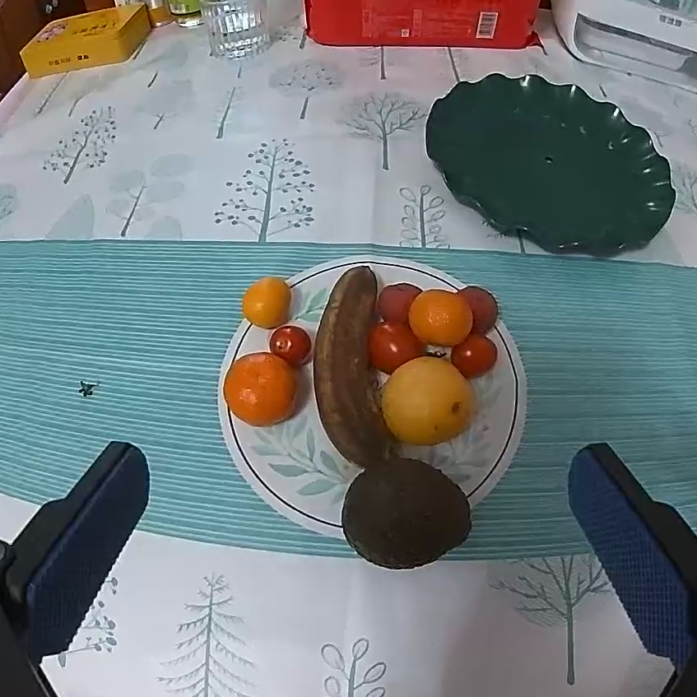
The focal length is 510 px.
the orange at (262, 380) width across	4.4 cm
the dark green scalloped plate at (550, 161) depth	43.7 cm
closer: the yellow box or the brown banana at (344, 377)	The brown banana
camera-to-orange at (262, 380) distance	29.3 cm
